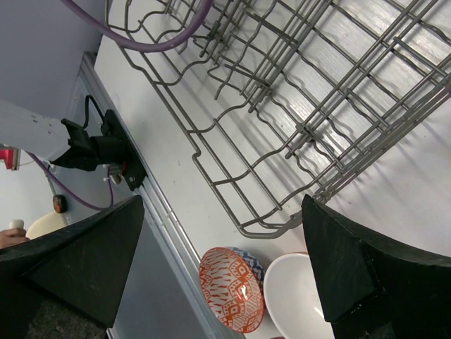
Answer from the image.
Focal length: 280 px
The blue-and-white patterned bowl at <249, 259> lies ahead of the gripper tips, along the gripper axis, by 5.9 cm.
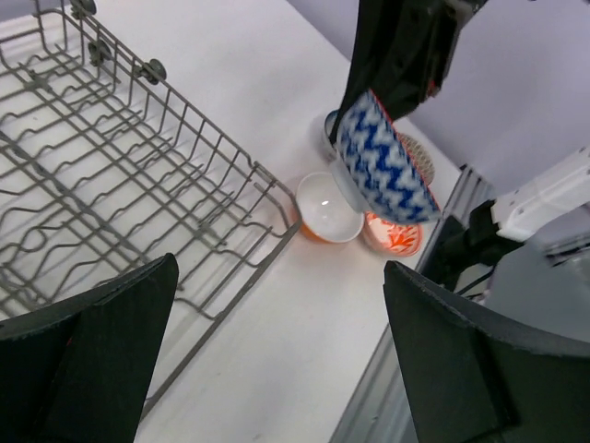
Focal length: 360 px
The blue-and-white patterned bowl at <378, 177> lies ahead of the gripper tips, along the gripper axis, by 10.1 cm.
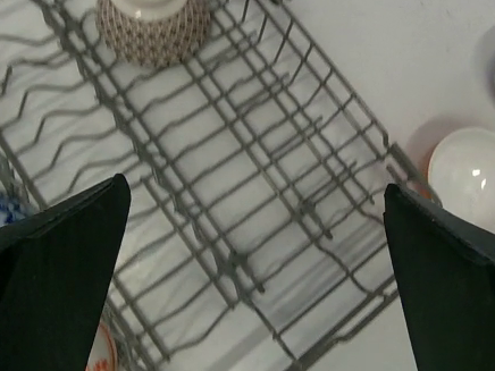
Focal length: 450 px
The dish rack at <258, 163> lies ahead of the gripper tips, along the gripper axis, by 18.4 cm.
